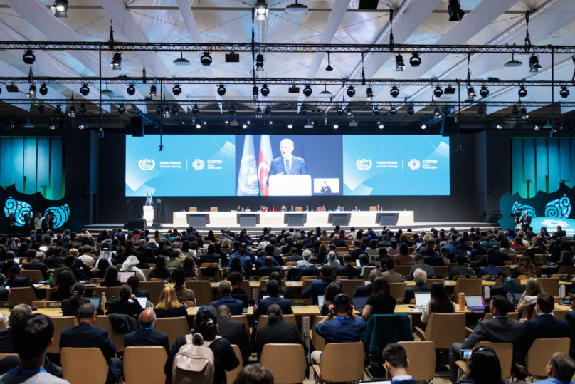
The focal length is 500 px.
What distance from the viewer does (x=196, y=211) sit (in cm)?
2413

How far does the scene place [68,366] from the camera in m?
4.31

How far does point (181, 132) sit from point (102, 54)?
9.60 metres

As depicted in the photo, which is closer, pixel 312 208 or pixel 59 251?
pixel 59 251

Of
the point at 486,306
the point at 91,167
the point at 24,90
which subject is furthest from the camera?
the point at 91,167

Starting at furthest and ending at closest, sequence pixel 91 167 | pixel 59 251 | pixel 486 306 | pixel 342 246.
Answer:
pixel 91 167 > pixel 342 246 > pixel 59 251 > pixel 486 306

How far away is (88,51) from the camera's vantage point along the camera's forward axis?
1466 centimetres

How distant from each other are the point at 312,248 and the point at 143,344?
7.64 meters

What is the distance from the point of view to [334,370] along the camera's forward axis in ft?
14.9

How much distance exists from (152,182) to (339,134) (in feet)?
30.4

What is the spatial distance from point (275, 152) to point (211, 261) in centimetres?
1462

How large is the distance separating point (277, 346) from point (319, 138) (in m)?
20.1

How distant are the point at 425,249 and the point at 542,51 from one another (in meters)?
6.29

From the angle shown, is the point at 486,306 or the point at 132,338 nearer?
the point at 132,338

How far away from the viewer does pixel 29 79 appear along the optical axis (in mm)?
15171

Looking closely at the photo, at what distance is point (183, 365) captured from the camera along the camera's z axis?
3.16m

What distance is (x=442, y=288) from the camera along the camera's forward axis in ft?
18.8

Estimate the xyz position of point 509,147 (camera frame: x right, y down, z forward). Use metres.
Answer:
(11.32, -2.29, 25.72)

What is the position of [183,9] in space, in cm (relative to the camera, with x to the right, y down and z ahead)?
(-232, -407, 1118)

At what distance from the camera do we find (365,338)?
528cm

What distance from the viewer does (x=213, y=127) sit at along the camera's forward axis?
24706mm

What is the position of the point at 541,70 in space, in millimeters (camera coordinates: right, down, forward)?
(8888, -4240, 17640)

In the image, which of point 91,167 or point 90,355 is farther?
point 91,167
